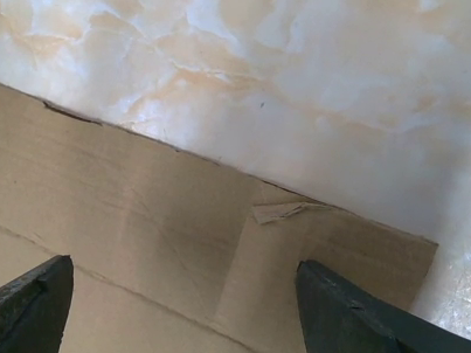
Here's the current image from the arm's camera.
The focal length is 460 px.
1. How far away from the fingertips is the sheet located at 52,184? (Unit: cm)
around 7.2 cm
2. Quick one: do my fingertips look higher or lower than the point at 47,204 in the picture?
lower
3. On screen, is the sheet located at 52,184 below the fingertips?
no
